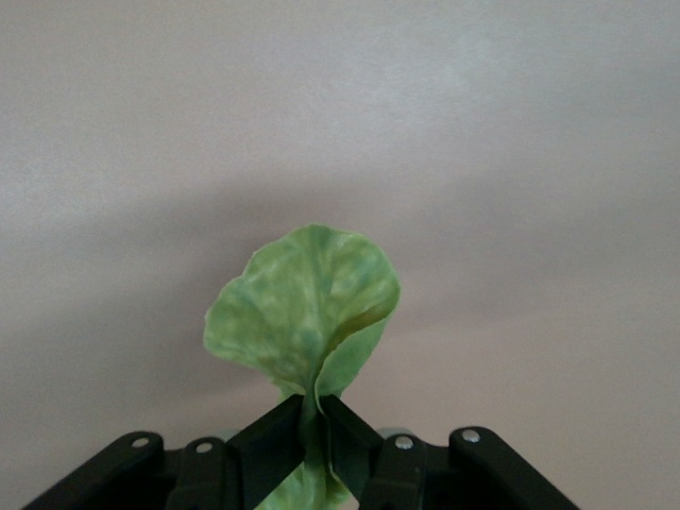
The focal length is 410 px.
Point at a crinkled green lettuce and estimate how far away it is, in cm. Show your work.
Pixel: (303, 318)
Endpoints: (204, 344), (349, 381)
Apparent size = sqrt((349 - 204)**2 + (381 - 344)**2) = 150 px
True size ~ 6.2 cm
Distance = focal length * true size / apparent size = 410 * 6.2 / 150 = 16.9 cm
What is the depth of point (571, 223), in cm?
29.5
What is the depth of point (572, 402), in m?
0.34
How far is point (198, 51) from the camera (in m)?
0.25
